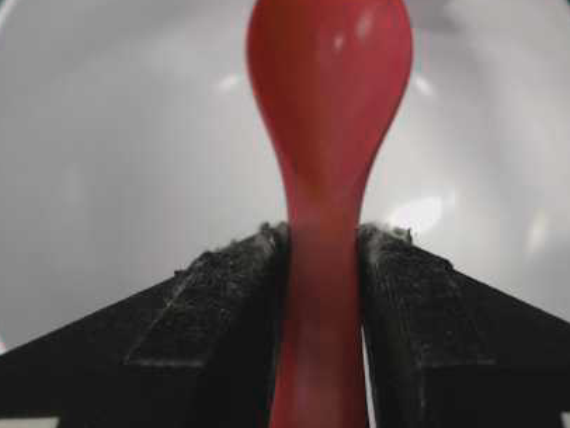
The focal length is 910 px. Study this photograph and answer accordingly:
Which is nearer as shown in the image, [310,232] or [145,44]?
[310,232]

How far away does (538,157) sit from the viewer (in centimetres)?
23.7

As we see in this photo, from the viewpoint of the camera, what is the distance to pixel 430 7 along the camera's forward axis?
0.264m

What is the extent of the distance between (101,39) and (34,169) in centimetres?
4.2

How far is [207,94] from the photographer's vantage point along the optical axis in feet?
0.915

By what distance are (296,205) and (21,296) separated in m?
0.103

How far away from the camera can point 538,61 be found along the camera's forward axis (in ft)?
0.786

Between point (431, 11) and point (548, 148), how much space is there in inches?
2.28

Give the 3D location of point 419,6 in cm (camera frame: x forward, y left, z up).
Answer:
(26.6, -3.9, 6.1)

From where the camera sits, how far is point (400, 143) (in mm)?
267

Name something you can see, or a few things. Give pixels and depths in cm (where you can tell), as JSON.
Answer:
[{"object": "glossy pink-red spoon", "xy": [327, 80]}, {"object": "large white bowl", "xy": [62, 152], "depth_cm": 26.0}]

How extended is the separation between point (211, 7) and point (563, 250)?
0.417ft

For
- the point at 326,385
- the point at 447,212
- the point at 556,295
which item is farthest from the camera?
the point at 447,212

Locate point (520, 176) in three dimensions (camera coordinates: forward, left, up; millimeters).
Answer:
(241, -63, 10)

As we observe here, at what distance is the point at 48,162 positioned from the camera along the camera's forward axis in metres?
0.257

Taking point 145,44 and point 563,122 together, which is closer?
point 563,122

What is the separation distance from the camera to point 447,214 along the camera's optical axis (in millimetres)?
256

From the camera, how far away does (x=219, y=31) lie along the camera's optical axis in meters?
0.277
